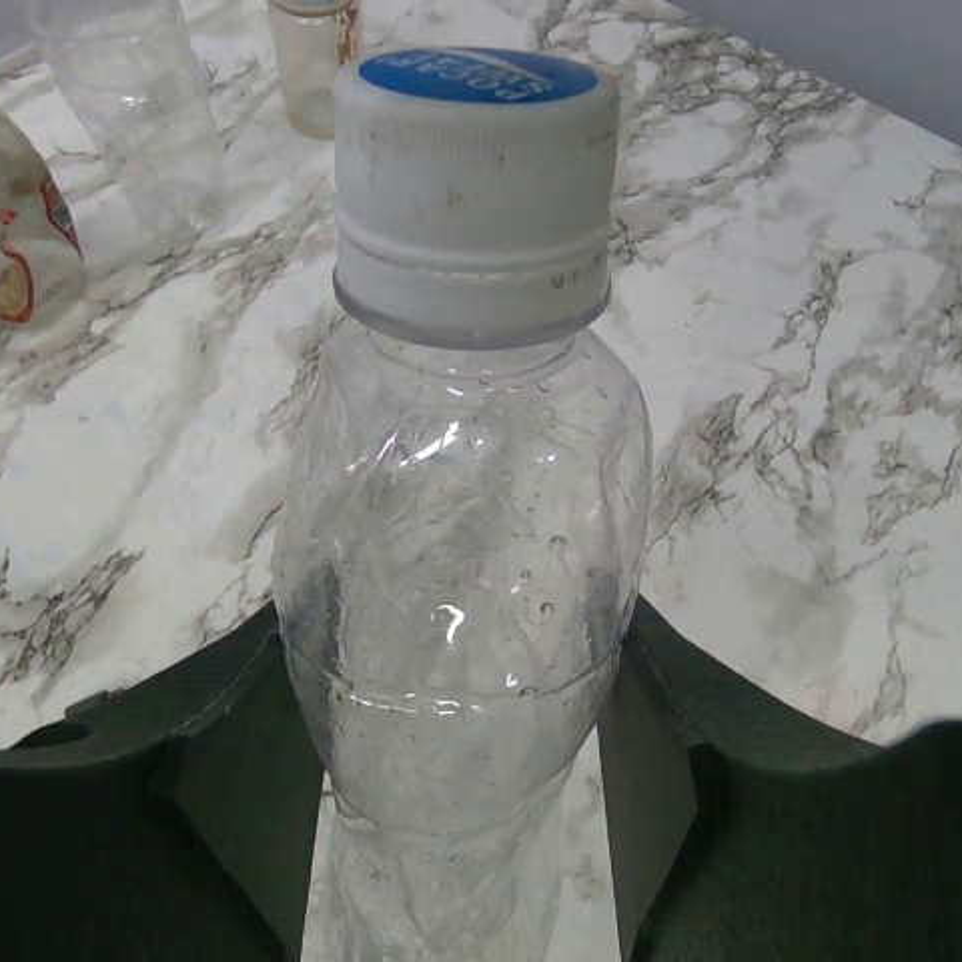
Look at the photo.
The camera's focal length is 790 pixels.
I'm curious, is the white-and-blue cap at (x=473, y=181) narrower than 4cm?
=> Yes
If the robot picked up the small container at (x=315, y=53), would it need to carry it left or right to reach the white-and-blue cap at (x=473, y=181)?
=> Right
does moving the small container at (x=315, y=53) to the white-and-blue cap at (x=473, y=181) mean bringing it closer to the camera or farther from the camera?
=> Closer
